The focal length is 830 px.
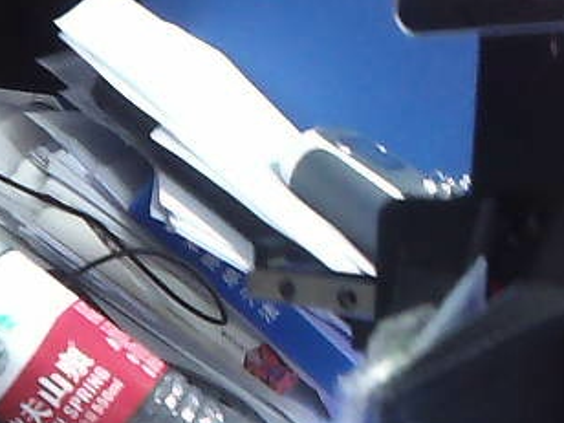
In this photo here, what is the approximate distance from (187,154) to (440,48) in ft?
0.955

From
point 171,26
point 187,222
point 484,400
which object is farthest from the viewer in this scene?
point 171,26

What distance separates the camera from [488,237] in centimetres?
19.8

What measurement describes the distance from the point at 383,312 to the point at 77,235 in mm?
335

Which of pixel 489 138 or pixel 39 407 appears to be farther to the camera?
pixel 39 407

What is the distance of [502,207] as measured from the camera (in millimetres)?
210

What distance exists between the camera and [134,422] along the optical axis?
0.341 metres

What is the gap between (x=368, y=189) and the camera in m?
0.531

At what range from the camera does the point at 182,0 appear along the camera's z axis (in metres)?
0.709

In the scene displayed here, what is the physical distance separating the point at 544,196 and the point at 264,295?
8.4 centimetres

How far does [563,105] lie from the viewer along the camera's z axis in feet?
0.680

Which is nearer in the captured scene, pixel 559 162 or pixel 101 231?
pixel 559 162

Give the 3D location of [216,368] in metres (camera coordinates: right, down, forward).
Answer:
(-0.042, 0.102, 0.534)

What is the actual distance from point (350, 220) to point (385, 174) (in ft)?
0.140

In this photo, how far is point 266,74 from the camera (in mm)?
716

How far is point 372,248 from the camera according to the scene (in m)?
0.533

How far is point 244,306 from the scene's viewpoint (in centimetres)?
52.0

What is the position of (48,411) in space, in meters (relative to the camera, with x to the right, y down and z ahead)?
(-0.096, 0.082, 0.336)

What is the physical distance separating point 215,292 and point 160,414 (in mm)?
172

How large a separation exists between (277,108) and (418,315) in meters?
0.574

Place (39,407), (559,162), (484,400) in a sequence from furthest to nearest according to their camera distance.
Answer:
1. (39,407)
2. (559,162)
3. (484,400)

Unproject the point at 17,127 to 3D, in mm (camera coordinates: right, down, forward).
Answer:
(-195, -62, 606)

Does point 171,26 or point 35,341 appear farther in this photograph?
point 171,26
